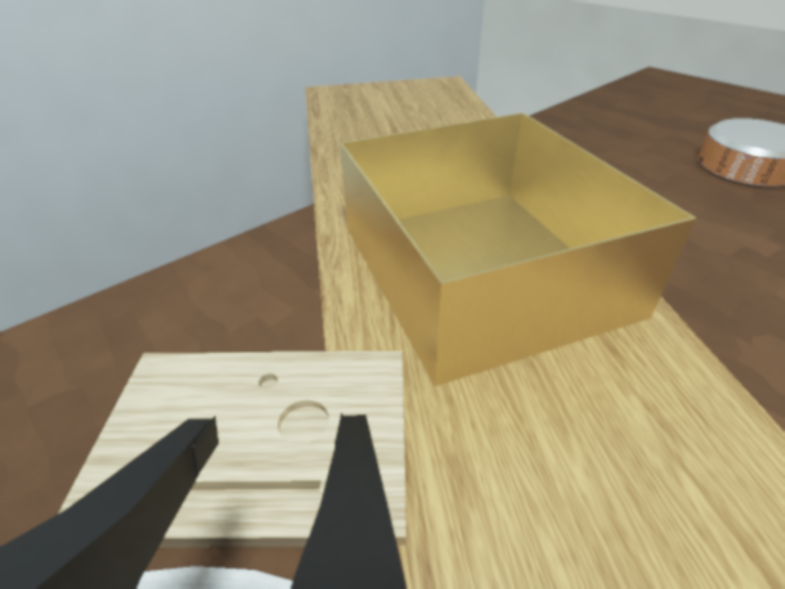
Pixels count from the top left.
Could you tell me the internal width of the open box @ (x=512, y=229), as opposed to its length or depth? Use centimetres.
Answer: 15.0
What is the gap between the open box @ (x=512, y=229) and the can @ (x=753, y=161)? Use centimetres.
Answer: 19.6
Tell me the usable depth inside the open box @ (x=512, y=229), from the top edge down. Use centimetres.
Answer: 7.3
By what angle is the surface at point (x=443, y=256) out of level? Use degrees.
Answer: 0
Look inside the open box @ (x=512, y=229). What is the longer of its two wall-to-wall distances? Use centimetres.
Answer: 17.1
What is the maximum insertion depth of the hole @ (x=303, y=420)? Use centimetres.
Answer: 0.6
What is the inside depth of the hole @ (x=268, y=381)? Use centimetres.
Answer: 0.6
